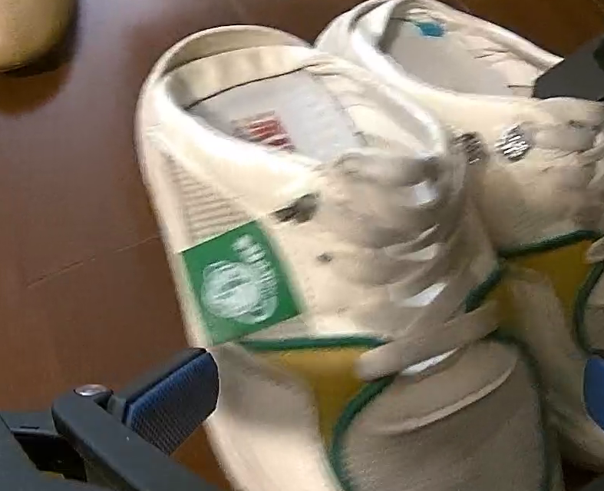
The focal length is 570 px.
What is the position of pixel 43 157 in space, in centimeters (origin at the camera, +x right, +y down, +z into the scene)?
(-12.0, -3.8, 24.3)

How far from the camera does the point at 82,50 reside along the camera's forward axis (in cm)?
27.7

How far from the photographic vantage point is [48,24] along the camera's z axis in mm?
249

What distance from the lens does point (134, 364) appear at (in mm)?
209

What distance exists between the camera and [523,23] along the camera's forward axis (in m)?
0.36

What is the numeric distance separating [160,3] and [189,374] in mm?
250

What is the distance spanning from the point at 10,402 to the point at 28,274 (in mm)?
52

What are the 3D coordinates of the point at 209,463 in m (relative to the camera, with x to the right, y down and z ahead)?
(-0.036, 0.079, 0.200)

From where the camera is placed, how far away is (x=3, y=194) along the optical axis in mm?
230

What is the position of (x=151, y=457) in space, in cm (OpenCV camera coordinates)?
(-2.4, 3.2, 8.1)

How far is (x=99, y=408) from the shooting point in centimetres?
9.5

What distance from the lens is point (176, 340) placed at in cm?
21.7

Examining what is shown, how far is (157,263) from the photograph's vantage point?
0.758 feet

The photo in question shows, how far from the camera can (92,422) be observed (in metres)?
0.09
